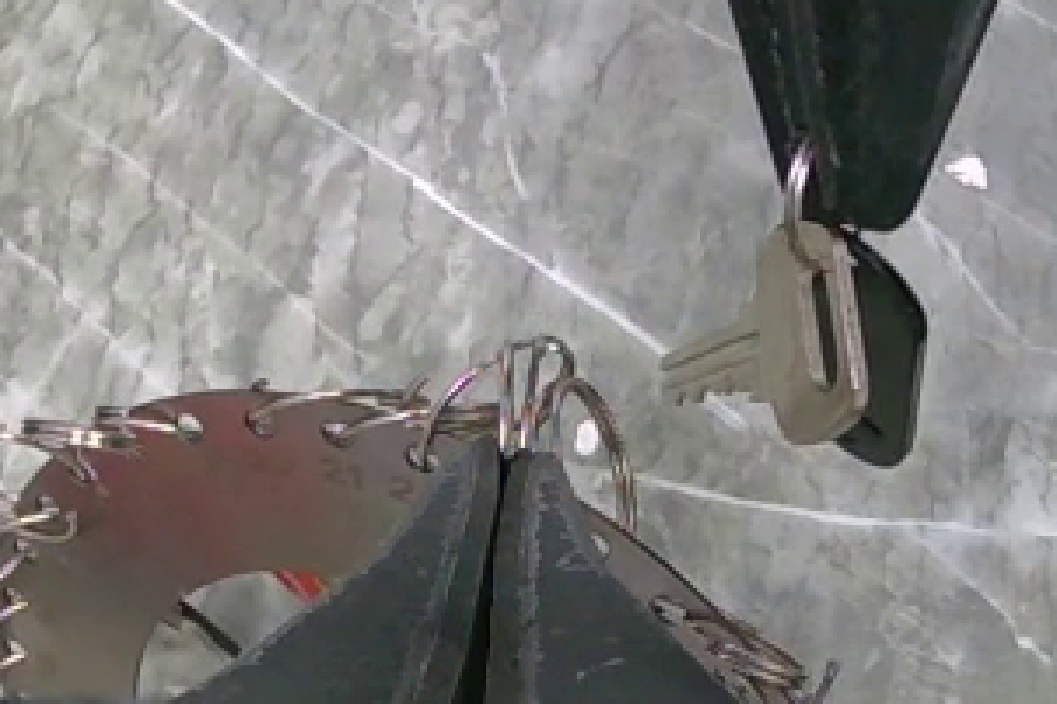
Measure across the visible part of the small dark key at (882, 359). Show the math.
Real size ~ 2.2 cm
Edge pixels: (875, 464), (889, 265)
Size in the image = sqrt((889 - 875)**2 + (464 - 265)**2) = 199 px
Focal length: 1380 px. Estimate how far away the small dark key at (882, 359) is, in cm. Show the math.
Distance = focal length * real size / size in the image = 1380 * 2.2 / 199 = 15.3 cm
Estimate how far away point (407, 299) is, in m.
0.311
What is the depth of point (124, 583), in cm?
19.6
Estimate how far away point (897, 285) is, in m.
0.154
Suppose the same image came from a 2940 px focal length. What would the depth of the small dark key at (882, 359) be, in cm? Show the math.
Distance = focal length * real size / size in the image = 2940 * 2.2 / 199 = 32.5 cm
